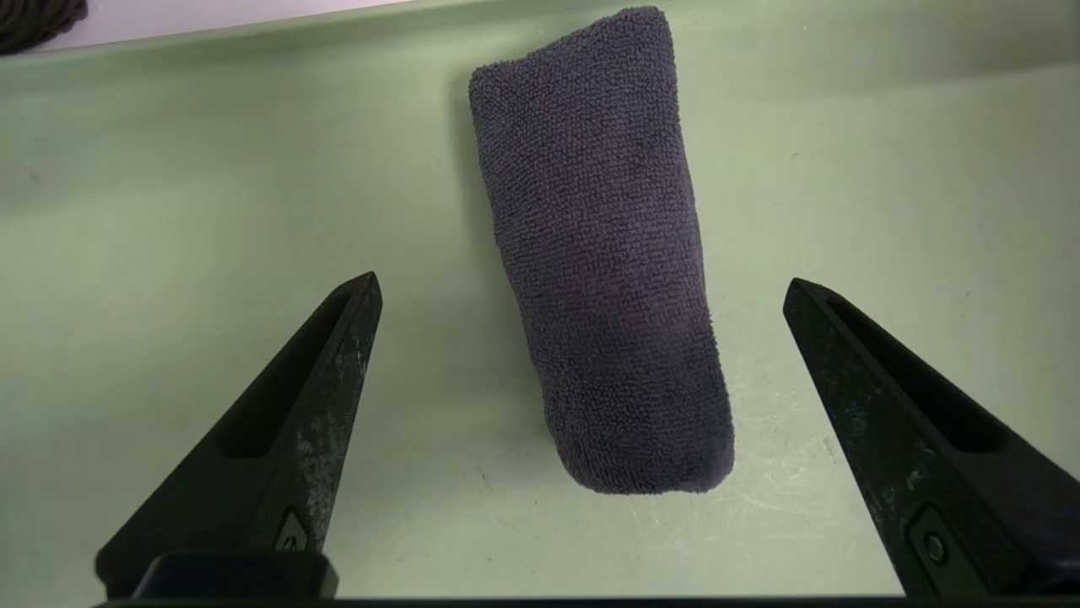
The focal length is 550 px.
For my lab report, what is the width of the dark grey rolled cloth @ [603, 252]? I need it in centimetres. Best guess: 5.0 centimetres.
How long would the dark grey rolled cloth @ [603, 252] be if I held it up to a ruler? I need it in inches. Somewhere around 4.5 inches.
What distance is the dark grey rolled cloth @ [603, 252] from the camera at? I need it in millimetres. That's 127 millimetres.
